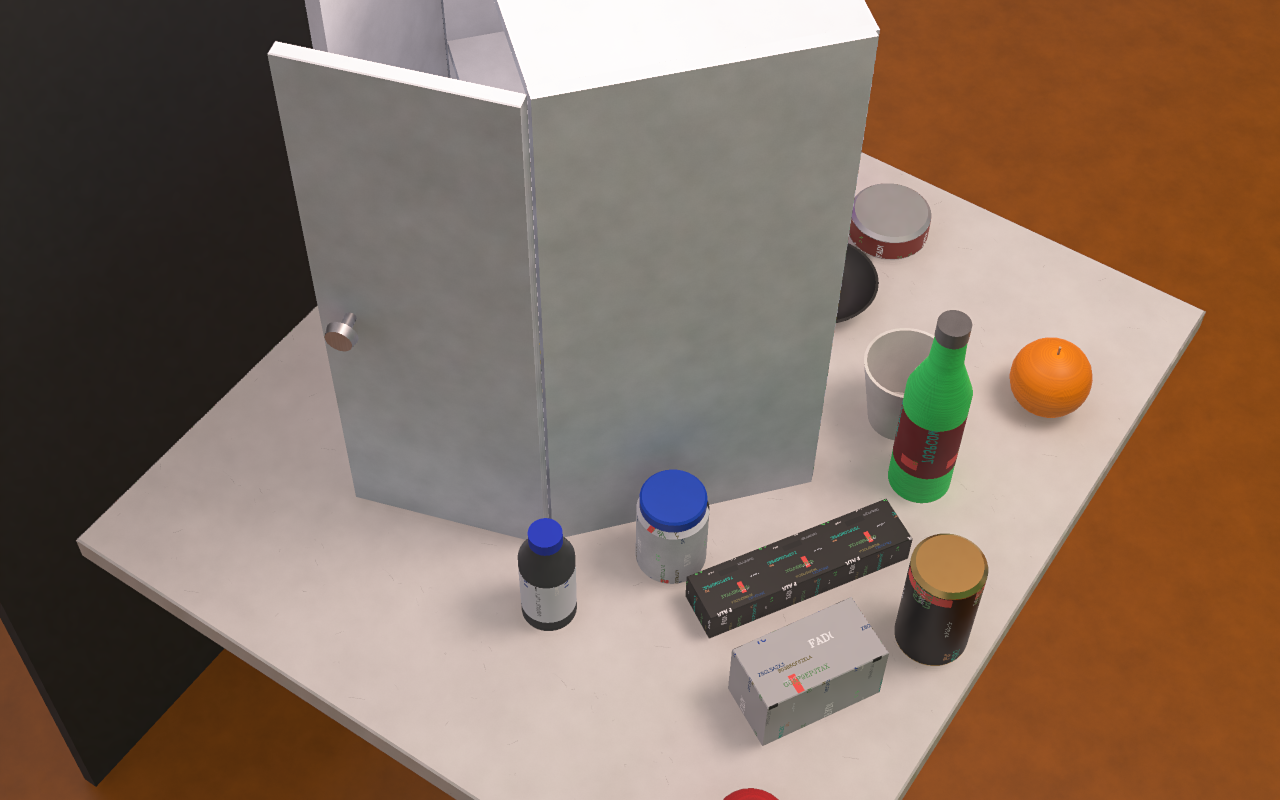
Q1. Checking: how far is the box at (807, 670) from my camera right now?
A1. 1.54 meters

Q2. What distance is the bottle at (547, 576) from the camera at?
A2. 1.57 meters

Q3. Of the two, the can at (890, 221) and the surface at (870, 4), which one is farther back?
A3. the surface at (870, 4)

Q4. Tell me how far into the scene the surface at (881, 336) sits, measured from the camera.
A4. 1.74 meters

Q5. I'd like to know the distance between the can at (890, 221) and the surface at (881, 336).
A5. 0.20 meters

